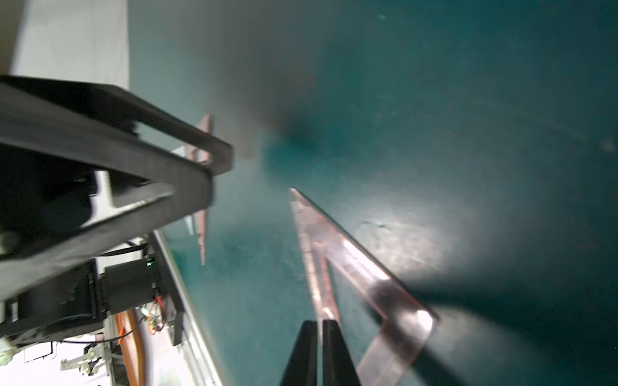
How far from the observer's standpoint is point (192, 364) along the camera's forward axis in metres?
0.304

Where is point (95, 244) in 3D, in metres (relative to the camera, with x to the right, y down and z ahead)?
(-0.084, 0.019, 0.097)

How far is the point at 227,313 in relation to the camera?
0.711 feet

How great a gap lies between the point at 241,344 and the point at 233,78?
196 mm

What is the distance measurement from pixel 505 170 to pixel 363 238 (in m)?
0.055

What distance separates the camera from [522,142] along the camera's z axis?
0.069 meters

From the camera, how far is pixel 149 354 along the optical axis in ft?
1.714

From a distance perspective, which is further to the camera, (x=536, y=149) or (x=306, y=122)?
(x=306, y=122)

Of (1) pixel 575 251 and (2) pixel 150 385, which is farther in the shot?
(2) pixel 150 385

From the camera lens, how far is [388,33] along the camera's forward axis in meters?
0.097

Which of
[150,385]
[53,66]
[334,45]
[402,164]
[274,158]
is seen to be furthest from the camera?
[150,385]

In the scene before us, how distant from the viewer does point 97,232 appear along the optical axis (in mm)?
97

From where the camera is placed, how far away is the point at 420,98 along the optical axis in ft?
0.291

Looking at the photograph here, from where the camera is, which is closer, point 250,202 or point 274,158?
point 274,158

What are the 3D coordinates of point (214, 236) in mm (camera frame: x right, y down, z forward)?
(-88, 38, 229)

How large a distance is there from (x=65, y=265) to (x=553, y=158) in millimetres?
164

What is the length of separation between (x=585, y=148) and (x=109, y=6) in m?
0.629

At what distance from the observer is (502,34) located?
0.234 feet

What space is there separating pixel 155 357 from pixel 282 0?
23.57 inches

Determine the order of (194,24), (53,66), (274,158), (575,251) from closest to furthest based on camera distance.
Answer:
(575,251) < (274,158) < (194,24) < (53,66)

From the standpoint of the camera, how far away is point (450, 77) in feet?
0.267

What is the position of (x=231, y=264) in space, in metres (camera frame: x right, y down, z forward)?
(-0.065, 0.056, 0.205)

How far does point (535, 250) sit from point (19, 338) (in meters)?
0.445
